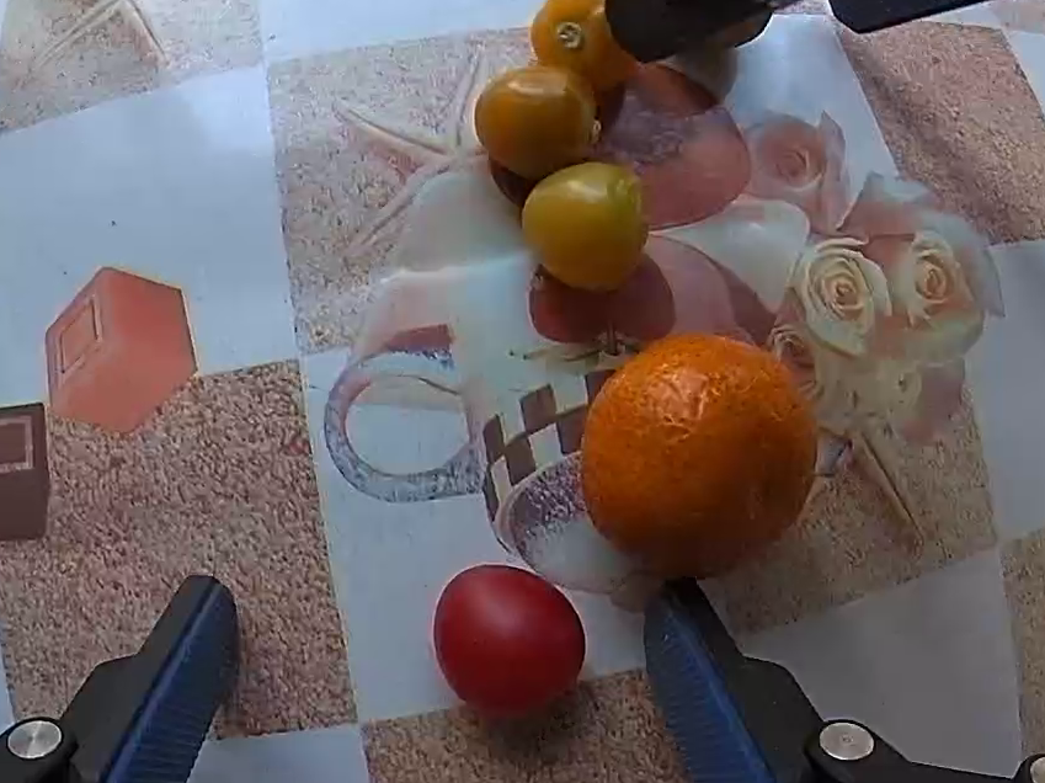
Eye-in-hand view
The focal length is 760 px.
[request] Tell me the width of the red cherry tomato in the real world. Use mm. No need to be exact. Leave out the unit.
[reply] 23
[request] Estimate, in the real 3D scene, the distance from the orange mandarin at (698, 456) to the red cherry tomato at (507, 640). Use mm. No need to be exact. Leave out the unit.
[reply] 38
